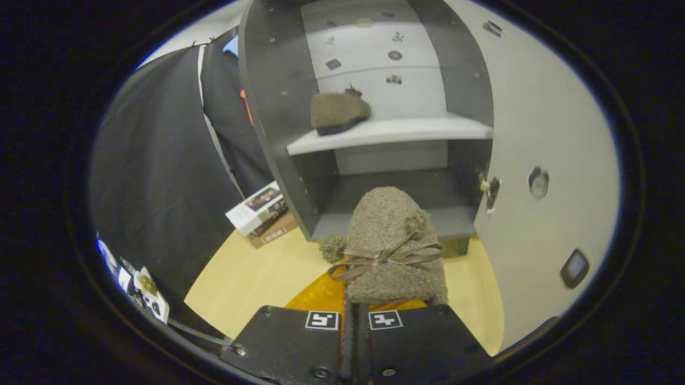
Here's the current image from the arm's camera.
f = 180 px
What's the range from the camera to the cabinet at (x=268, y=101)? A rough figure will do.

Around 238 mm.

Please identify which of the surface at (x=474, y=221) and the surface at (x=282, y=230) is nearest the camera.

The surface at (x=474, y=221).

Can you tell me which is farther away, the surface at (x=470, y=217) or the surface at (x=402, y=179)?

The surface at (x=402, y=179).

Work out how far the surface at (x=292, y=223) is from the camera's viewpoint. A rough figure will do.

Around 582 mm.

